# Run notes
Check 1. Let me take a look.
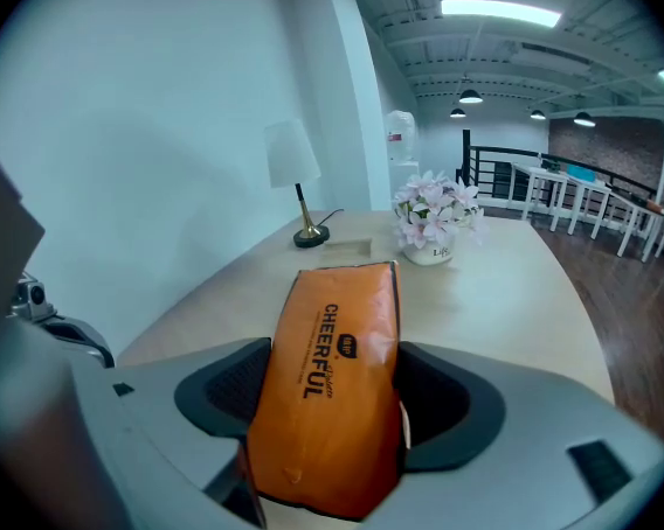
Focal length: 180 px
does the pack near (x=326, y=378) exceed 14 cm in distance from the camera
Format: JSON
{"answer": false}

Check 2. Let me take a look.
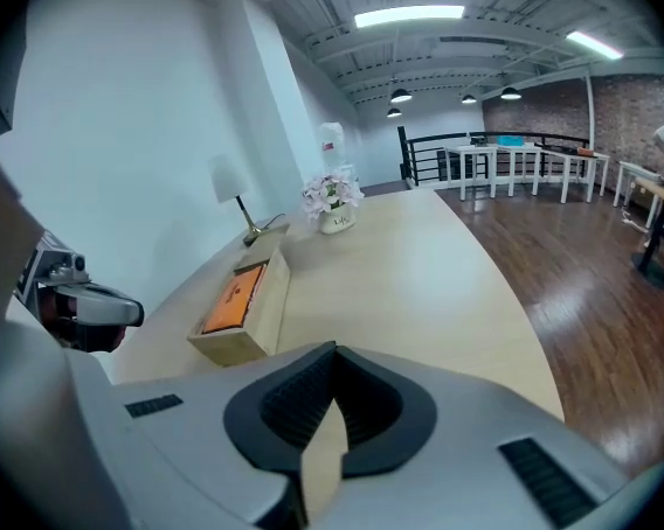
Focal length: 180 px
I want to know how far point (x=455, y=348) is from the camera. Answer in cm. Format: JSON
{"answer_cm": 18.2}

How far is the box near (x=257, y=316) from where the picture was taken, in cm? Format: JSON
{"answer_cm": 24.2}

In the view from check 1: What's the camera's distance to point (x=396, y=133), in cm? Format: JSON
{"answer_cm": 122.8}

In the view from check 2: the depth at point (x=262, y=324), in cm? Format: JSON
{"answer_cm": 24.8}

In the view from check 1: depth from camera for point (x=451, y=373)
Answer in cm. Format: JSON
{"answer_cm": 4.9}

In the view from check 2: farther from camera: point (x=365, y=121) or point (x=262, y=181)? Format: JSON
{"answer": "point (x=365, y=121)"}

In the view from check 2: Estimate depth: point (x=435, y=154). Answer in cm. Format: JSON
{"answer_cm": 315.3}

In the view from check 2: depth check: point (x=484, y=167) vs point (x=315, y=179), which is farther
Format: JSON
{"answer": "point (x=484, y=167)"}

